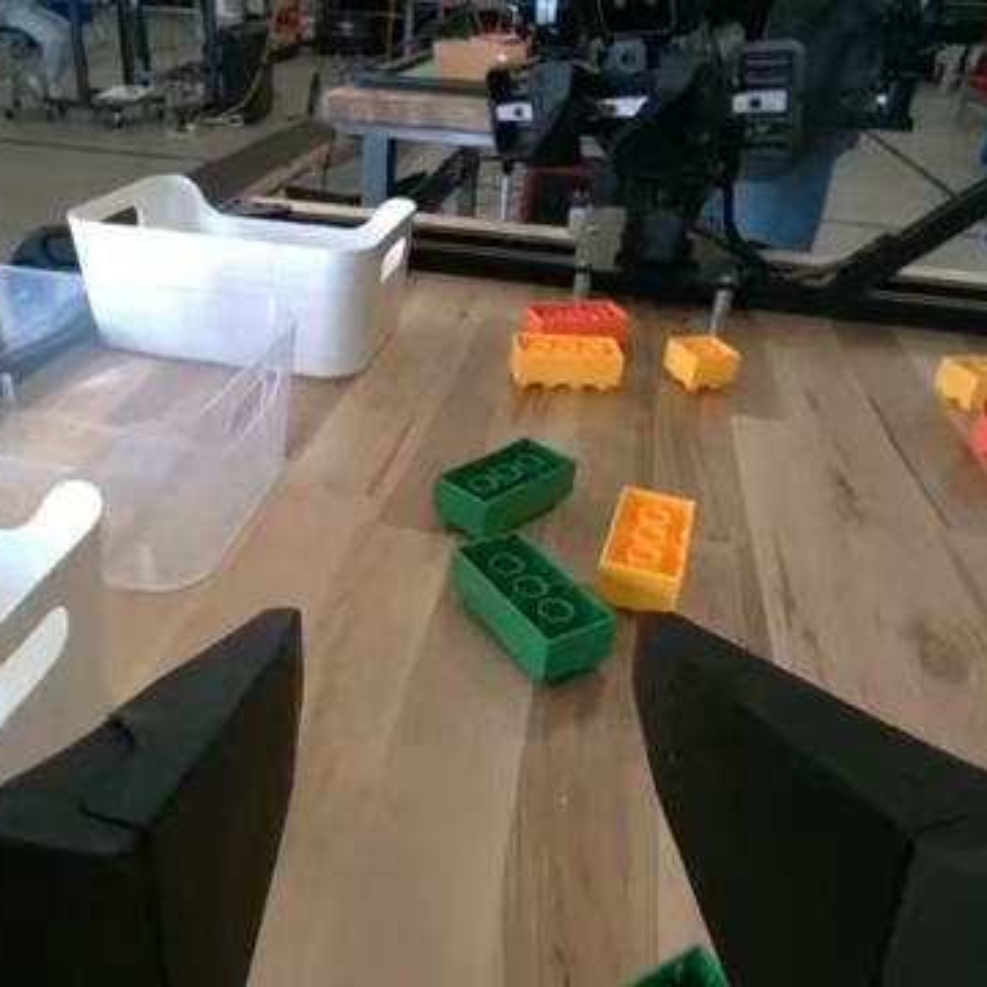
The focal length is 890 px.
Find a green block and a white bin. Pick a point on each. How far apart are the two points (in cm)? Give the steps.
Green block: at (552, 626), depth ≈ 31.9 cm
White bin: at (327, 270), depth ≈ 50.1 cm
Gap across the image ≈ 20.0 cm
Depth gap = 50.1 - 31.9 = 18.2 cm
Total distance = √(gap across the image² + depth gap²) = √(20.0² + 18.2²) = 27.0 cm
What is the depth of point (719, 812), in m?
0.085
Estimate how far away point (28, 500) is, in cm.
34.1
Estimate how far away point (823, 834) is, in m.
0.069
